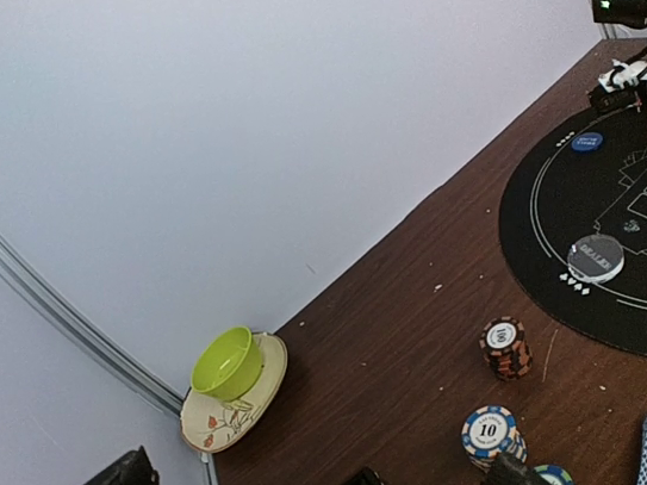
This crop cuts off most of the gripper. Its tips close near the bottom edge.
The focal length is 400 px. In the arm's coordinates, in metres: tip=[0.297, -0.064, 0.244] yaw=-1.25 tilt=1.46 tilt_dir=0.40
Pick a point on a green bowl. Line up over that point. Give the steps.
Green bowl: pixel (241, 368)
Going straight down, the gripper lands: below the picture
Error right in the picture ≈ -0.239 m
Error up in the picture ≈ 0.303 m
Picture right, in the arm's axes = (cos(yaw), sin(yaw)) = (cos(-1.25), sin(-1.25)) = (0.315, -0.949)
Picture up, in the arm's axes = (-sin(yaw), cos(yaw)) = (0.949, 0.315)
Move = error right × picture right + error up × picture up = -0.239 × (0.315, -0.949) + 0.303 × (0.949, 0.315) = (0.212, 0.322) m
Goal = tip + move = (0.297, -0.064) + (0.212, 0.322) = (0.509, 0.258) m
Distance to move = √(0.212² + 0.322²) = 0.386 m
Lined up before the move (within 0.02 m)? 0.386 ≥ 0.02, so no
